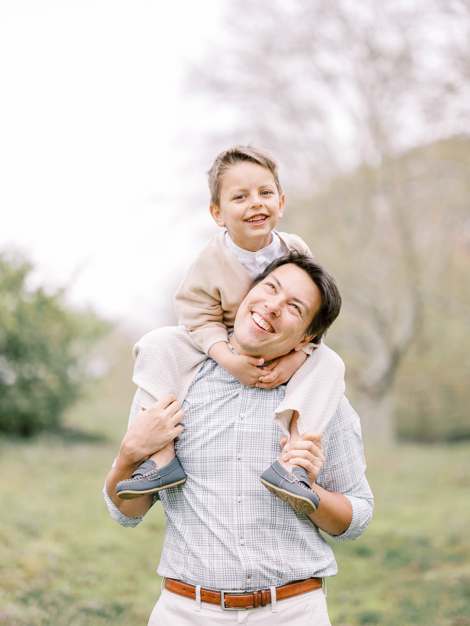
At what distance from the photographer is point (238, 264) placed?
2469mm

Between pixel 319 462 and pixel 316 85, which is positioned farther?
pixel 316 85

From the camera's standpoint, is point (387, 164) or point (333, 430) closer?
point (333, 430)

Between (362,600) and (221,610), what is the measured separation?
406 cm

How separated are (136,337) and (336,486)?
20.0 meters

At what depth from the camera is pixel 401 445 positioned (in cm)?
1451

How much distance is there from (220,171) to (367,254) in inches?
495

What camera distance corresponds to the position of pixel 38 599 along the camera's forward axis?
4.96 metres

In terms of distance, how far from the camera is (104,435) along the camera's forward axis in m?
11.2

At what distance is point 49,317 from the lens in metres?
9.35

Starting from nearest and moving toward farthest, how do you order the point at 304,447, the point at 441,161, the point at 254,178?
the point at 304,447
the point at 254,178
the point at 441,161

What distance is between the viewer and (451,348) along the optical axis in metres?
15.4

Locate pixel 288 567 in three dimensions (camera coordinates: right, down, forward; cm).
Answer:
(18, 87, 204)

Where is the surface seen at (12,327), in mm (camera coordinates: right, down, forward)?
(-3319, 210, 8867)

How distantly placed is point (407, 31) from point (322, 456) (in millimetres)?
10635

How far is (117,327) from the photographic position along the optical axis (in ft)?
39.1

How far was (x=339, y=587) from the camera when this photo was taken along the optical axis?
580 cm

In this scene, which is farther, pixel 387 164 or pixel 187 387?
pixel 387 164

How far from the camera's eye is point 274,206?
8.05ft

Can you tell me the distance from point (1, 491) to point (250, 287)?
597 cm

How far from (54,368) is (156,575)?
465 cm

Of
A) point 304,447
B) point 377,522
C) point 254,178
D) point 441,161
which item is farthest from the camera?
point 441,161

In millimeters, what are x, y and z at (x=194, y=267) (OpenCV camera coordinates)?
(-171, -192, 2539)
